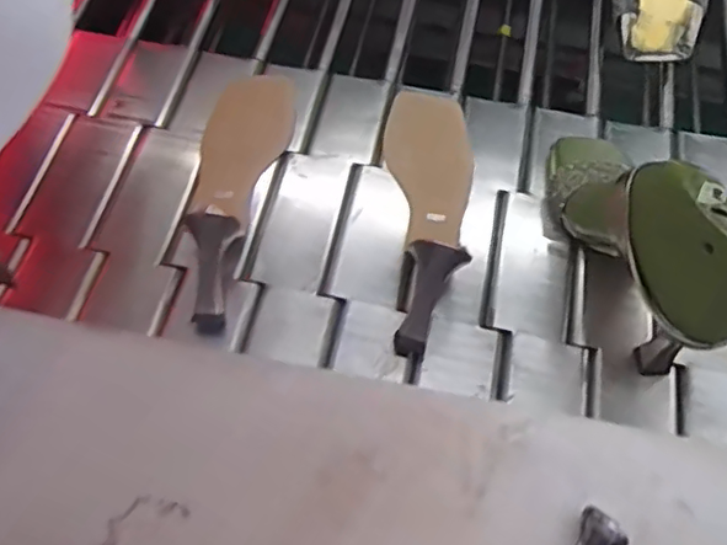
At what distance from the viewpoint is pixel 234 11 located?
37.36 inches

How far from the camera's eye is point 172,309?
54.9cm

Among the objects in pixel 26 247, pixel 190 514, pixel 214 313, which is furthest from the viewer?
pixel 26 247

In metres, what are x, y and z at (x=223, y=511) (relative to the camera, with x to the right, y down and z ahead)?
(-0.084, 0.141, 0.433)

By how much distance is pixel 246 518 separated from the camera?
42.9cm

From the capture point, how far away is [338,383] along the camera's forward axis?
47.8 cm

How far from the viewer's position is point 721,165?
0.608m

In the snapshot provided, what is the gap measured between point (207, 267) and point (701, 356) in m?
0.376

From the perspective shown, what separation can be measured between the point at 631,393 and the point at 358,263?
8.93 inches

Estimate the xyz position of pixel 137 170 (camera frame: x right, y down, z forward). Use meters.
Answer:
(-0.199, -0.091, 0.609)

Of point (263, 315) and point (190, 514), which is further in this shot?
point (263, 315)

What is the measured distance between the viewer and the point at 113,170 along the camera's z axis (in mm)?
602

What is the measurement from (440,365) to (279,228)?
0.564 ft

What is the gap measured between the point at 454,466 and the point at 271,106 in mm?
358

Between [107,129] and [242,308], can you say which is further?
[107,129]

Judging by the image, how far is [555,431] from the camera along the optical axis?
456mm

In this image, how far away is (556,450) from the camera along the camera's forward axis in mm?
448

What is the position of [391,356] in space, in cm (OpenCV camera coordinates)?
(2.1, 6.1, 53.0)

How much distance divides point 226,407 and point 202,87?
0.325 m

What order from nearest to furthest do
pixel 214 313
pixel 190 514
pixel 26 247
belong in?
pixel 190 514 < pixel 214 313 < pixel 26 247

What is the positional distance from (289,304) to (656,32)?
1.375ft

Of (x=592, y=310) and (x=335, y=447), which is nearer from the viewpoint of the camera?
(x=335, y=447)

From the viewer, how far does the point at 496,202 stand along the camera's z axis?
59.3 cm
